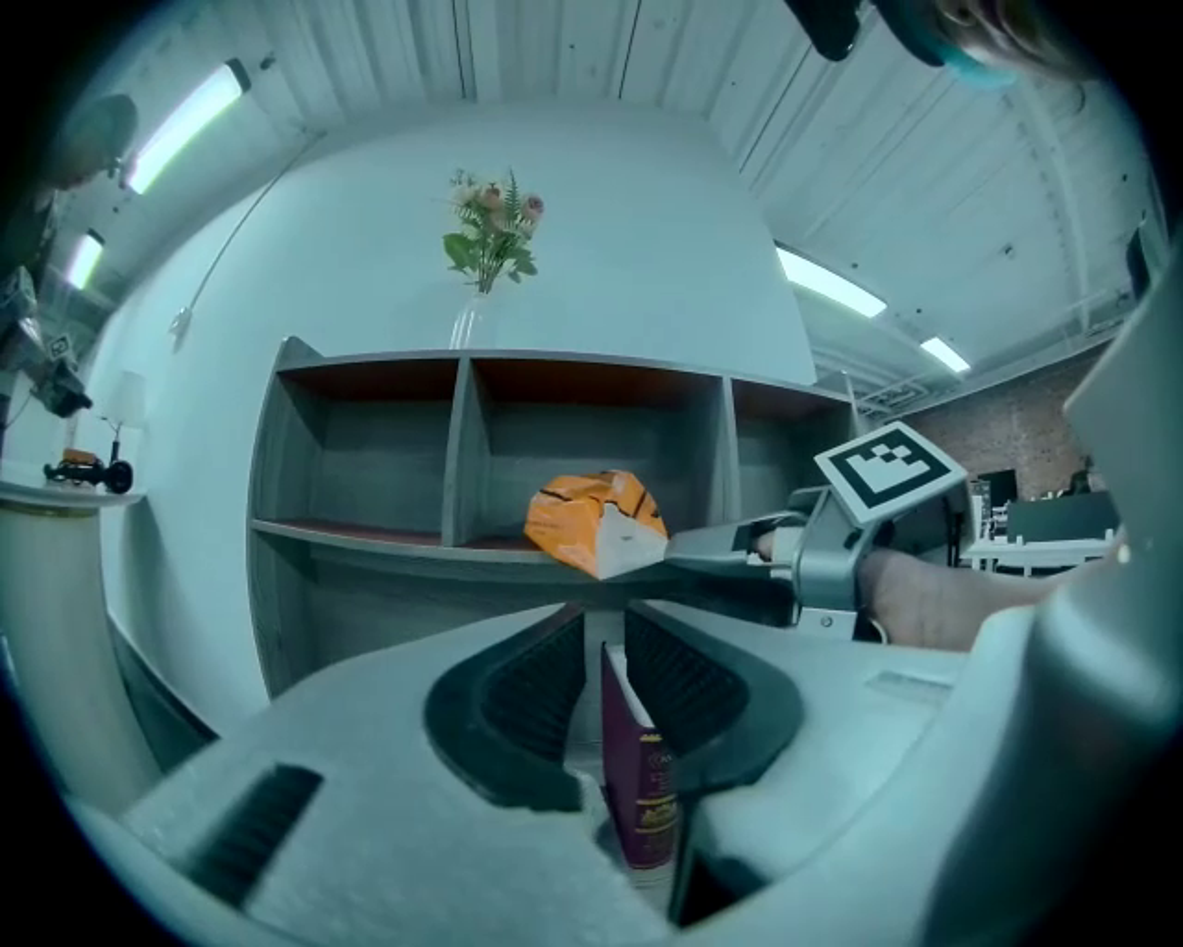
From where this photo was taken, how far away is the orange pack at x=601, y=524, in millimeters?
It's roughly 251 millimeters from the lens.
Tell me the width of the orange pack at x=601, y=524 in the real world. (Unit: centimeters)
13.6 centimeters or so.
